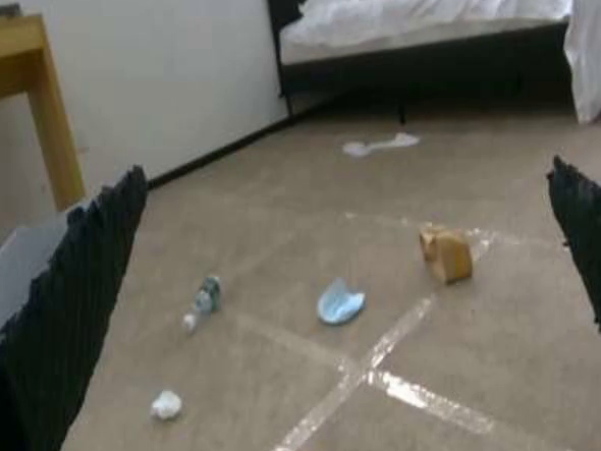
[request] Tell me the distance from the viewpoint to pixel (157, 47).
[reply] In camera coordinates, pixel (157, 47) has a depth of 2852 mm.
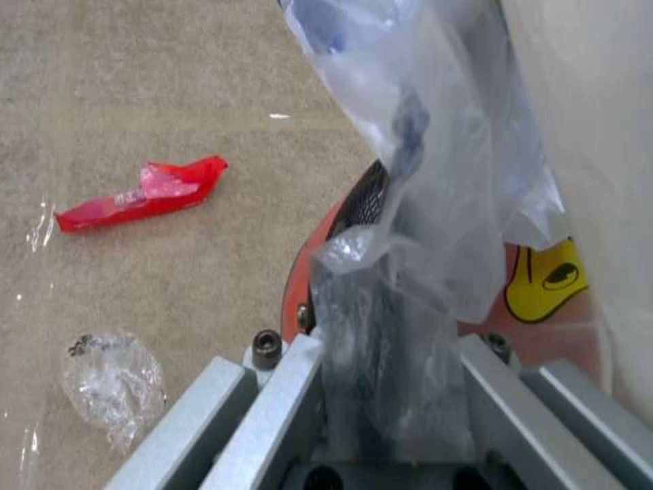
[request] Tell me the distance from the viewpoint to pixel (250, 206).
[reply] In camera coordinates, pixel (250, 206) has a depth of 564 mm.
